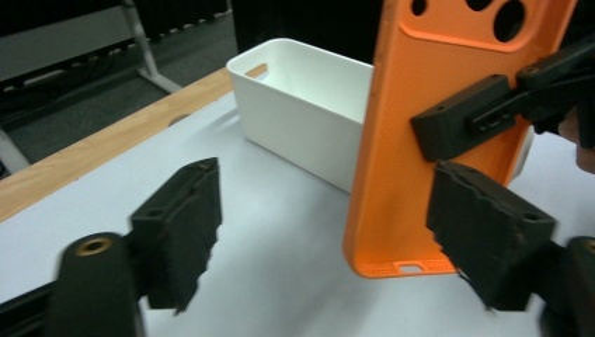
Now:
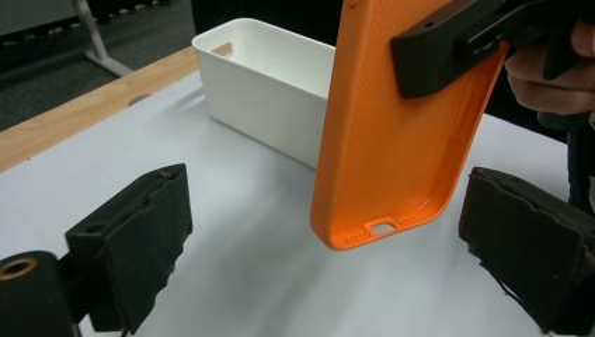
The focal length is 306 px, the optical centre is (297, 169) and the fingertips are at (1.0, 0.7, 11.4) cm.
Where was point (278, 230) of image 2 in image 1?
[312, 252]
